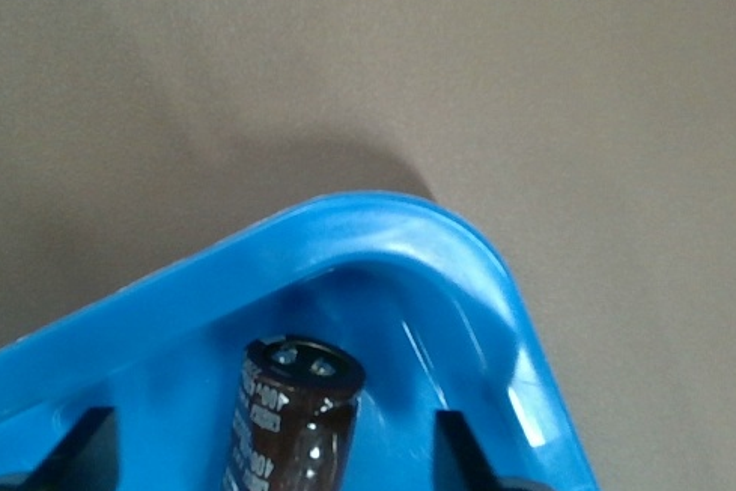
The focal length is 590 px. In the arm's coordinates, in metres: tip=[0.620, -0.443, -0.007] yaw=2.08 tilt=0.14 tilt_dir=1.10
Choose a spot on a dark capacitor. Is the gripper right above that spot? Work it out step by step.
Dark capacitor: at (285, 460)
Going straight down, the gripper lands at: (275, 445)
Error right in the image ≈ 0.002 m
Error up in the image ≈ 0.016 m, after correcting for the viewing angle (in raw pixels, the point is below the landing spot)
Image right, in the arm's axes = (cos(yaw), sin(yaw)) = (cos(2.08), sin(2.08)) = (-0.487, 0.873)
Image up, in the arm's axes = (-sin(yaw), cos(yaw)) = (-0.873, -0.487)
Move = error right × image right + error up × image up = 0.002 × (-0.487, 0.873) + 0.016 × (-0.873, -0.487) = (-0.015, -0.006) m
Goal = tip + move = (0.620, -0.443) + (-0.015, -0.006) = (0.605, -0.449) m
Length of the move = √((-0.015)² + (-0.006)²) = 0.016 m
Lined up (within 0.02 m)? 0.016 < 0.02, so yes
